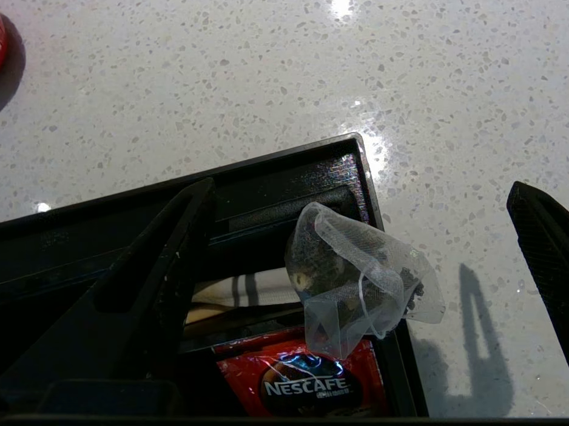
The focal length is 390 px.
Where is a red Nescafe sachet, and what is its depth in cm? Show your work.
Location: (291, 382)
Edge pixels: (222, 373), (379, 373)
Apparent size = 379 - 222 = 157 px
Real size ≈ 6.4 cm
Depth = focal length · real size / apparent size = 390 · 6.4 / 157 = 15.9 cm
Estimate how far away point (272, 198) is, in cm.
21.9
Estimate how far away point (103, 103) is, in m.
0.248
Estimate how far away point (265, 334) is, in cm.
15.6
